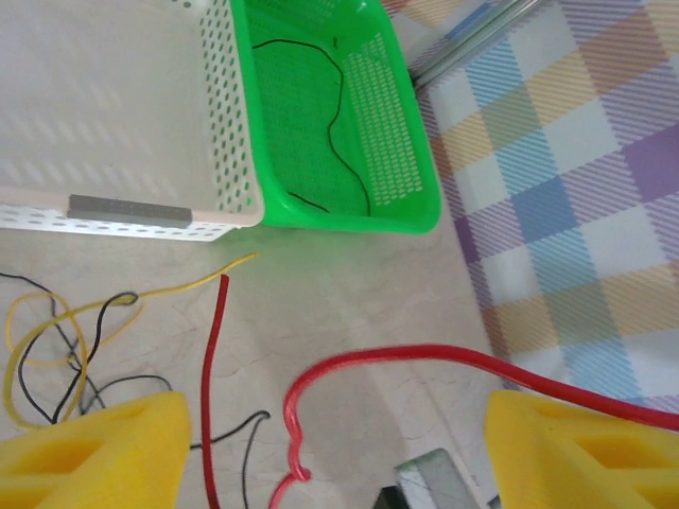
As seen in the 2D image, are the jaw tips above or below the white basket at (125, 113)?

below

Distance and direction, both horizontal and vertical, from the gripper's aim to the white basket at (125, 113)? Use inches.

left by 7.6, up by 0.9

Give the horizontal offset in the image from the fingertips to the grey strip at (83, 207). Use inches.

left by 6.2

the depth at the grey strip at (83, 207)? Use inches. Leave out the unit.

10.3

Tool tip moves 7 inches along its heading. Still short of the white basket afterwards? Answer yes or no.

yes

